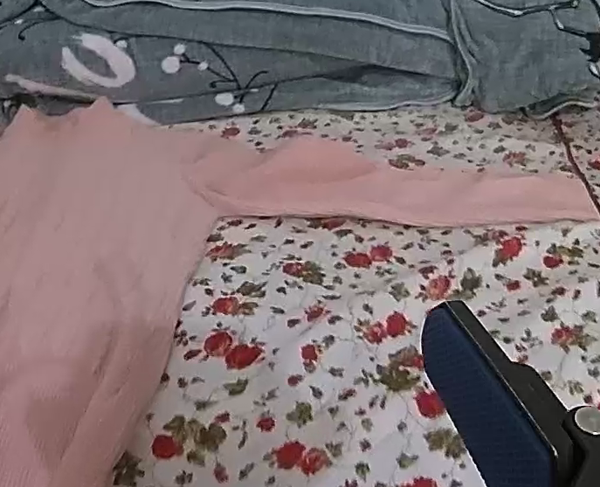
Prompt: Measure the straight-line distance from pixel (594,329) to pixel (463,279). Answer in millimetres.
Response: approximately 117 millimetres

Prompt: Measure the straight-line distance from pixel (272,108) to pixel (529,277). Answer in millimetres.
Response: approximately 379 millimetres

Prompt: Measure the straight-line distance from pixel (155,78) to pixel (451,136). Answer in millimetres.
Response: approximately 368 millimetres

Prompt: Give me the depth of pixel (272,108). Answer in millimetres.
Response: approximately 652 millimetres

Prompt: What's the depth of pixel (277,304) in this frame (millimetres)?
Response: approximately 405 millimetres

Prompt: Which is nearer to the camera, would you say: pixel (529,277) or pixel (451,136)?
Response: pixel (529,277)

Prompt: From where this photo was taken, how far away is pixel (463,279) (millimetres)?
Response: approximately 415 millimetres

Prompt: I want to know how far pixel (594,329) is from the camera. Answer in millimetres.
Response: approximately 370 millimetres

